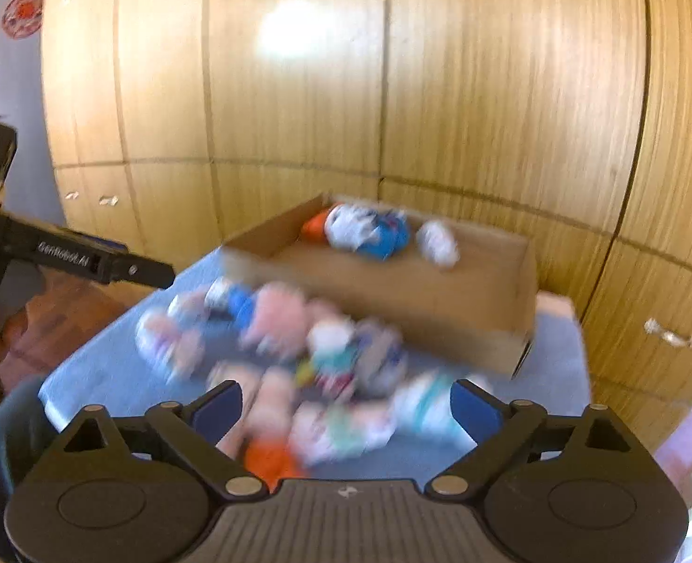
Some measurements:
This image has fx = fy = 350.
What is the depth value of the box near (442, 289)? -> 360 millimeters.
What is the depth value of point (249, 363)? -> 265 millimeters.
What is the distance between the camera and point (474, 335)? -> 250 millimeters.
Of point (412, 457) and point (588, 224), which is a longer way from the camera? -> Point (588, 224).
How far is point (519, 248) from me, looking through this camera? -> 396 millimeters.
